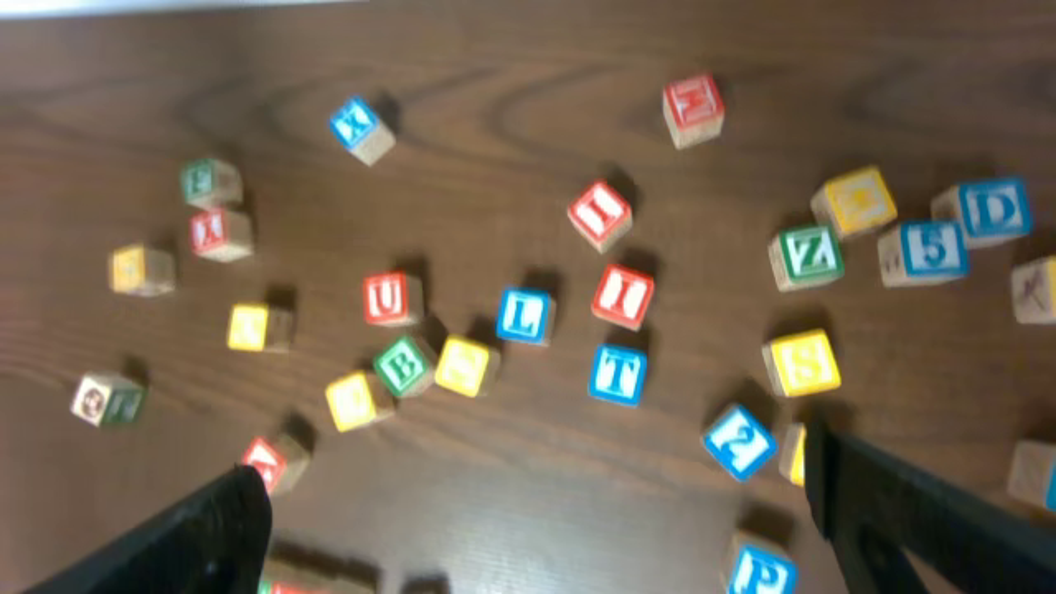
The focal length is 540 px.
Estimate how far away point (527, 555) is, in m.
0.348
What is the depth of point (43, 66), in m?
0.506
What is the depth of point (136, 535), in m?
0.067
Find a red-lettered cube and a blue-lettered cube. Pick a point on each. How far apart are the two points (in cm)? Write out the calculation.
Red-lettered cube: pixel (695, 109), depth ≈ 32.9 cm
Blue-lettered cube: pixel (617, 373), depth ≈ 31.9 cm
Gap across the image ≈ 16.9 cm
Depth gap = 32.9 - 31.9 = 1.0 cm
Straight-line distance = √(gap across the image² + depth gap²) = √(16.9² + 1.0²) = 16.9 cm
